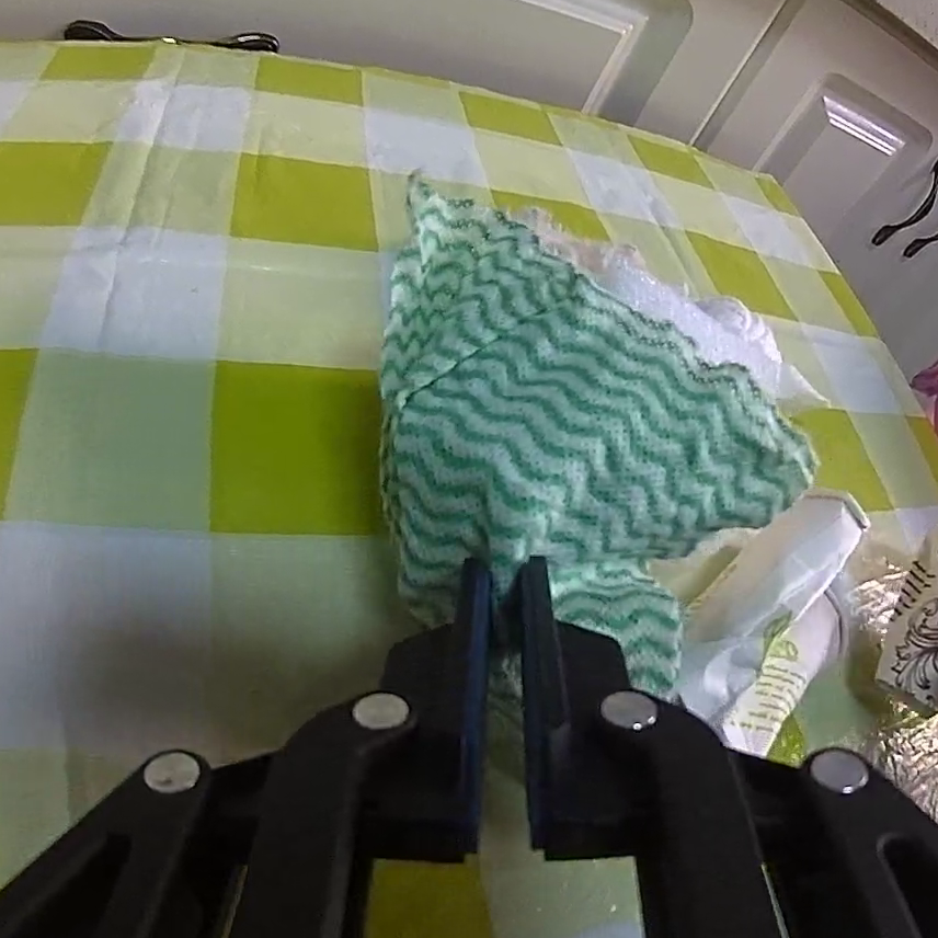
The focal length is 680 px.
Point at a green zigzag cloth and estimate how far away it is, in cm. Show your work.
Position in the image: (553, 423)
Edge pixels: (422, 620), (627, 306)
Size in pixels = √((627 - 422)² + (620 - 306)²) = 375 px
True size ≈ 8.0 cm
Distance = focal length × true size / size in pixels = 680 × 8.0 / 375 = 14.5 cm
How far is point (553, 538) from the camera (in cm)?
13.2
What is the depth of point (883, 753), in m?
0.194
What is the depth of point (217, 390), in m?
0.186
